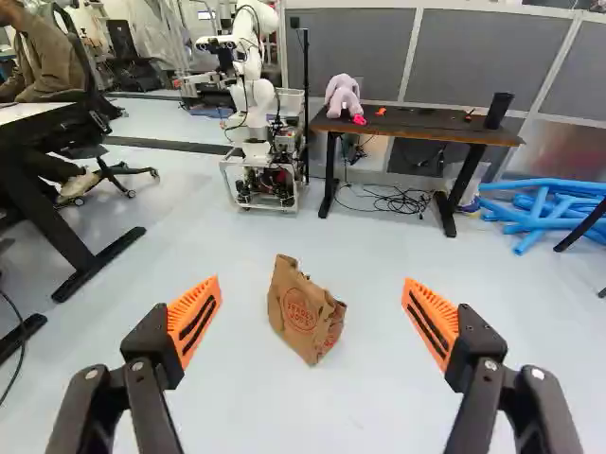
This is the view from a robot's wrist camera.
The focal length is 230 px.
In terms of distance to the camera, which is greater: the bag near x=305, y=310 or the point at x=217, y=163? -> The point at x=217, y=163
Where along the depth axis is the floor near x=227, y=378, counting from the camera? -> 86.9 cm
How far does the point at x=217, y=163 sit from the bag near x=305, y=310? -> 199.3 cm
Is the gap between the camera and the point at x=418, y=78 smaller than 80 cm? -> Nope
what depth is the point at x=252, y=356 at -> 92.6 cm
Would the point at x=98, y=180 be farther from the viewpoint than the point at x=509, y=310? -> Yep
